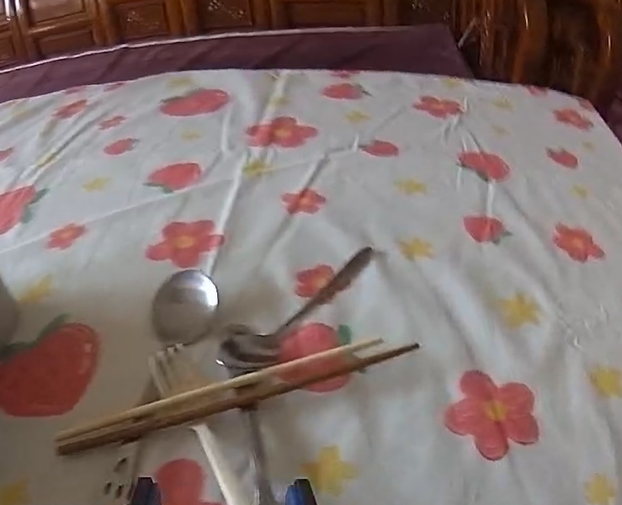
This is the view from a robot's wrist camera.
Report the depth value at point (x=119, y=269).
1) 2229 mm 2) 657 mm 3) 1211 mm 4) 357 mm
4

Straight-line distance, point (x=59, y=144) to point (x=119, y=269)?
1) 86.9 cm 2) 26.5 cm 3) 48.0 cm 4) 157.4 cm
2

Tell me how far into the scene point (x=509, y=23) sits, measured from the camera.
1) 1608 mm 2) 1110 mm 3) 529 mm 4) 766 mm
4

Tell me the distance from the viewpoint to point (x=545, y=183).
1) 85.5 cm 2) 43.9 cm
2

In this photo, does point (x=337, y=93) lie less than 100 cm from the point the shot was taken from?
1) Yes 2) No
1

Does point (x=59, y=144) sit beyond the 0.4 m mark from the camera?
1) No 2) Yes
2

